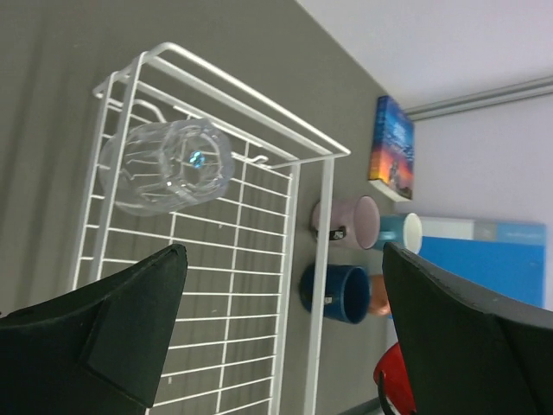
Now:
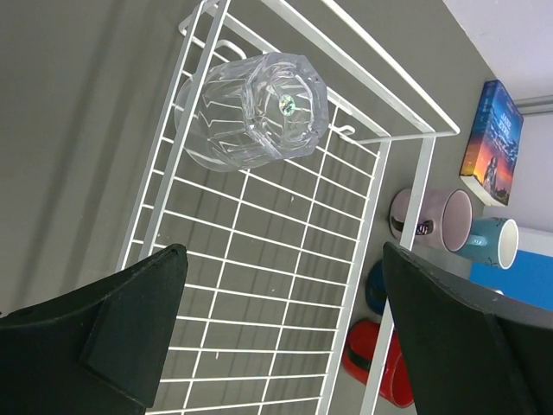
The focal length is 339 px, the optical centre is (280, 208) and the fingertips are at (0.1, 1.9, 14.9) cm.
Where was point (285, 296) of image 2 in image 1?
[225, 314]
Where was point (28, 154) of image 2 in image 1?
out of view
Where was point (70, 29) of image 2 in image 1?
out of view
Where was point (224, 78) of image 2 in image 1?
[141, 141]
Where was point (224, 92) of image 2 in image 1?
[142, 153]
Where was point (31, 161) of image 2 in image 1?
out of view
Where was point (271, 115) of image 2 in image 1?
[184, 169]
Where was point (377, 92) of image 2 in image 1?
[279, 130]
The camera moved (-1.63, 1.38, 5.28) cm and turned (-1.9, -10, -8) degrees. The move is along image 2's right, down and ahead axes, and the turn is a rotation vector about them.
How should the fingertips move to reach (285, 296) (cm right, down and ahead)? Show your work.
Match in image 1: (225, 314)
Lens distortion: small, but the parallax is too slight for a reliable depth
Estimated depth ≈ 39.7 cm
Right of the camera = (x − centre x) × depth / focal length = (285 − 280) × 39.7 / 339 = 0.6 cm
Down from the camera = (y − centre y) × depth / focal length = (296 − 208) × 39.7 / 339 = 10.3 cm
Offset = (right, down, depth) − fingertips = (0.6, 10.3, 39.7) − (0.1, 1.9, 14.9) = (0.5, 8.4, 24.8) cm
Between the fingers? no
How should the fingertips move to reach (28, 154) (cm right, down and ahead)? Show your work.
Match in image 1: out of view, so can't triangulate
Estimated depth ≈ 23.8 cm
Right of the camera ≈ -18.0 cm
Down from the camera ≈ -3.8 cm
Offset = (right, down, depth) − fingertips = (-18.0, -3.8, 23.8) − (0.1, 1.9, 14.9) = (-18.1, -5.7, 8.9) cm
Between the fingers? no
